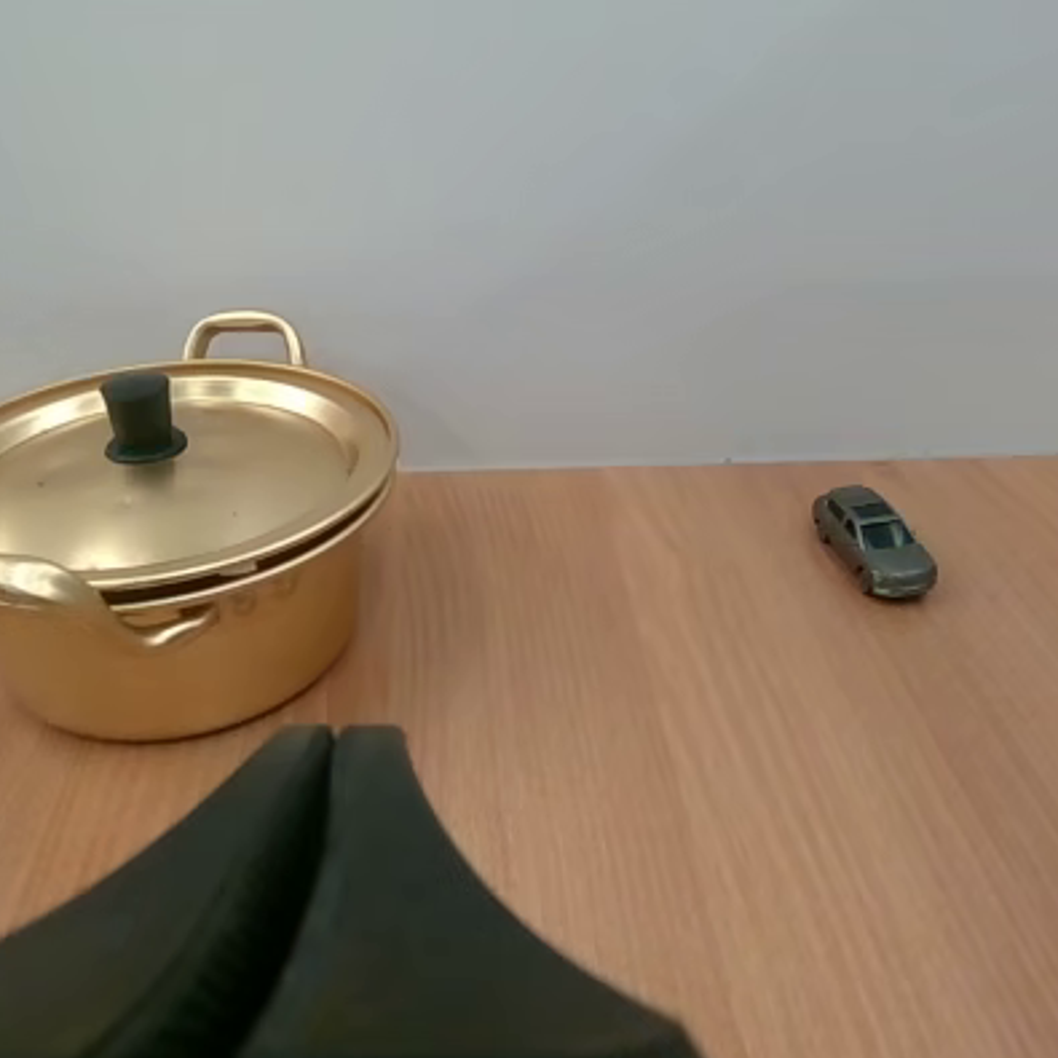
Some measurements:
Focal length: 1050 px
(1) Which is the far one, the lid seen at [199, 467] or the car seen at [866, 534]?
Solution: the car
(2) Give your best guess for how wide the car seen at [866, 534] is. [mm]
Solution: 29 mm
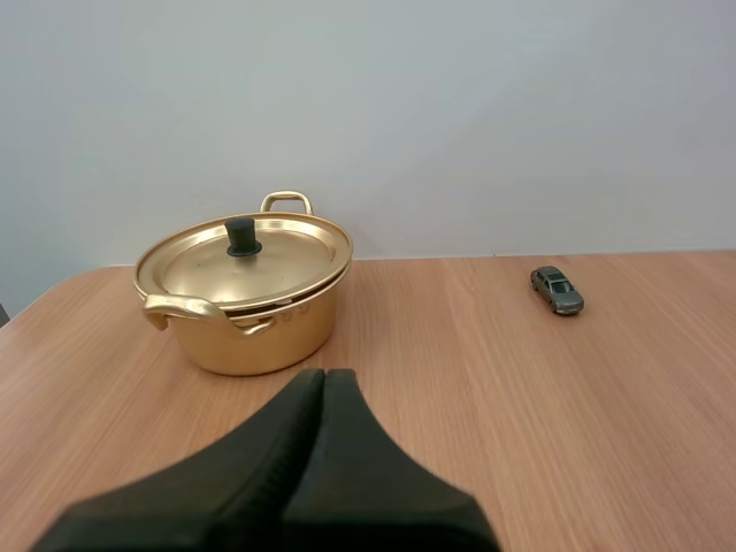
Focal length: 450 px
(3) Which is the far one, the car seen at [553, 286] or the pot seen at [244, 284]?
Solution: the car
